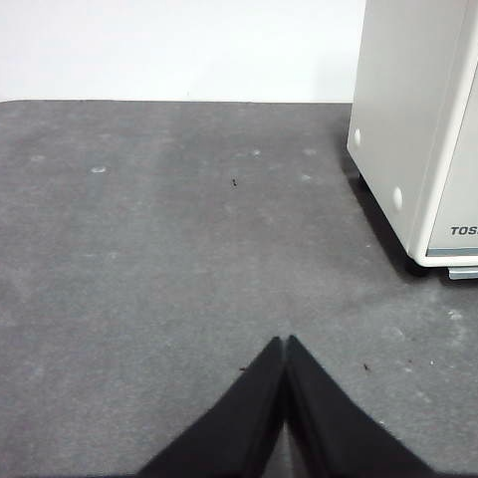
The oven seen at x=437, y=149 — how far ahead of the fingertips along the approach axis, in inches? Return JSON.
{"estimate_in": 6.9}
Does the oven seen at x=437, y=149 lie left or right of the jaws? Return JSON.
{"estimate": "right"}
